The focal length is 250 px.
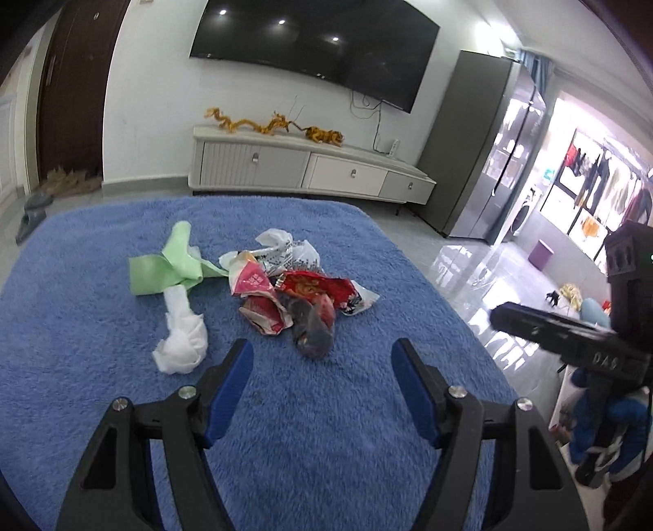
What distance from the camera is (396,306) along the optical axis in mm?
280

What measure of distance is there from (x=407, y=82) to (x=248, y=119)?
1.159 meters

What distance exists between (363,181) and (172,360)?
163.3cm

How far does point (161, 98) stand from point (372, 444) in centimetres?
158.9

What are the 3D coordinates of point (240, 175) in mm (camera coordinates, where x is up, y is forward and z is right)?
(520, 1181, -427)

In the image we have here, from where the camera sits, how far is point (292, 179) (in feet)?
4.396

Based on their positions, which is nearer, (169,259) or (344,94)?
(169,259)

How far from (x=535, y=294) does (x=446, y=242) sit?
1.213 metres

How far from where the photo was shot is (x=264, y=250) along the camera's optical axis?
231mm

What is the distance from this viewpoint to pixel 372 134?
1.643 m

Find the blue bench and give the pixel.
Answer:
[102, 327]

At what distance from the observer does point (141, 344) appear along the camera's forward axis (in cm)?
15.3

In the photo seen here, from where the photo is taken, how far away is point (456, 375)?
220mm

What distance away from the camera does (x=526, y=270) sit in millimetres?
2328

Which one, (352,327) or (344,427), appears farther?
(352,327)

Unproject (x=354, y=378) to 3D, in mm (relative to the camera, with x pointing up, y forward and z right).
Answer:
(-84, 193, 26)

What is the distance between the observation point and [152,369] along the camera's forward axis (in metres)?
0.144

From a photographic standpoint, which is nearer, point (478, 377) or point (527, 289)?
point (478, 377)
